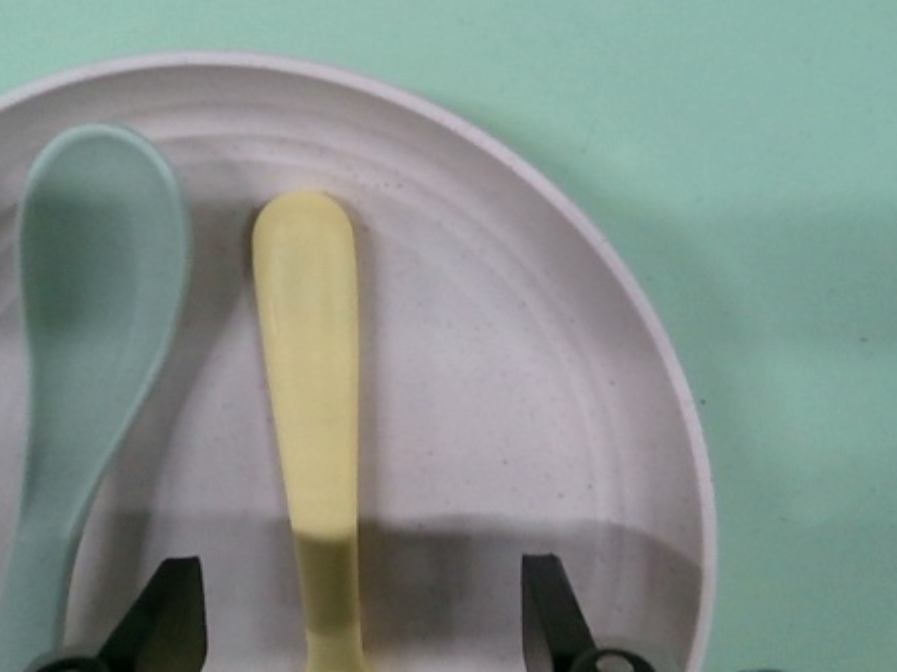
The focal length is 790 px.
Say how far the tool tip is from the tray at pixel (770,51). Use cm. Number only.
14
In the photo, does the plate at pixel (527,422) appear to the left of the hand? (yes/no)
no
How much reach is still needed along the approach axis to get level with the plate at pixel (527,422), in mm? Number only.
13
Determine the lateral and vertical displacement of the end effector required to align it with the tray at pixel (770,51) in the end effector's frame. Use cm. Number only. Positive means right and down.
[9, -11]
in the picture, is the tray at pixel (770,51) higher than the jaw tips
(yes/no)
yes
